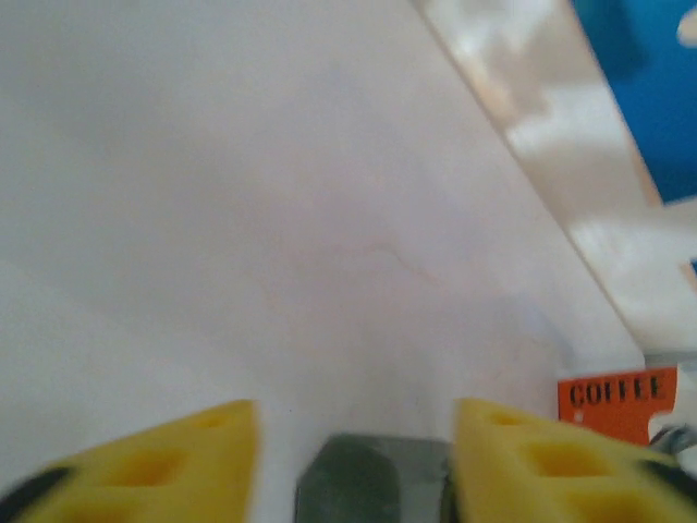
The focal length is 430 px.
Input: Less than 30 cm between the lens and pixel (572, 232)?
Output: no
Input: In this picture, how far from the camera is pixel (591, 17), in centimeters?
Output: 44.2 cm, roughly.
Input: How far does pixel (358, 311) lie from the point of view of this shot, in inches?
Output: Maybe 11.6 in.
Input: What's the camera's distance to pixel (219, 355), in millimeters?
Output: 216 mm.
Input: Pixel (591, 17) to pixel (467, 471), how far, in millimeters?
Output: approx 517 mm
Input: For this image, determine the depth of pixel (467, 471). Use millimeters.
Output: About 86 mm.
